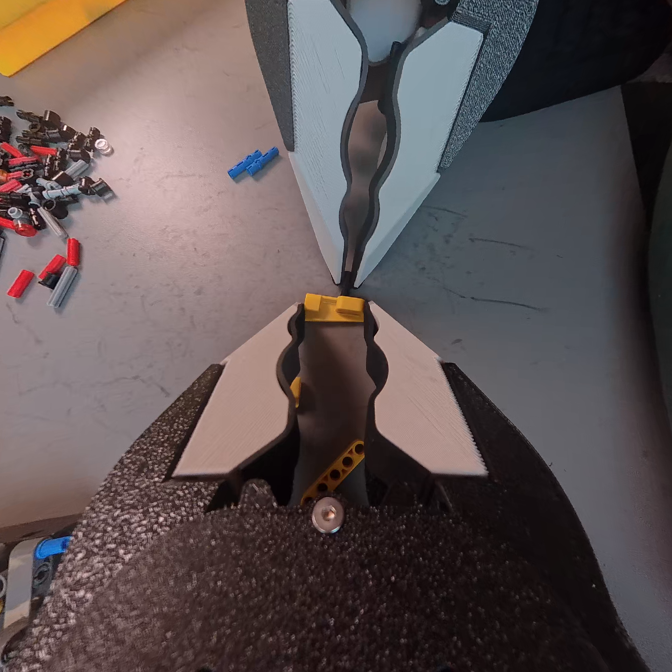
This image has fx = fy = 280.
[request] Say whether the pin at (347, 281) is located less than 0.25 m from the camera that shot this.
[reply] yes
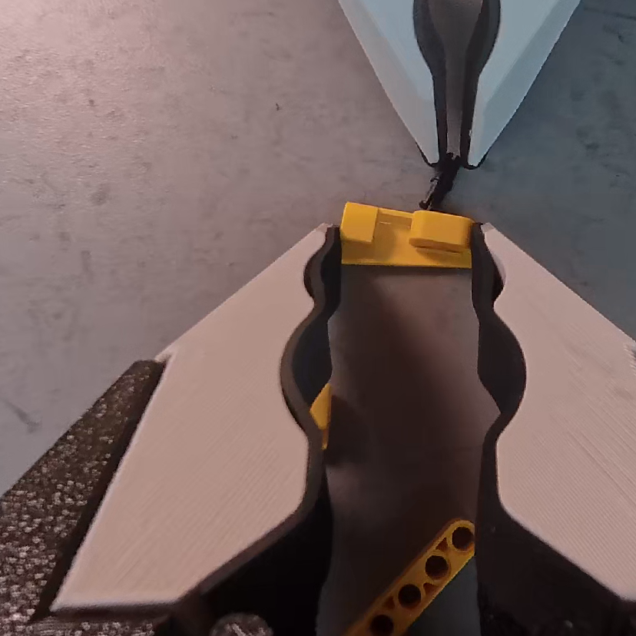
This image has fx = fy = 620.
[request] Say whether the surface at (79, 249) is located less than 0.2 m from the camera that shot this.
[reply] yes
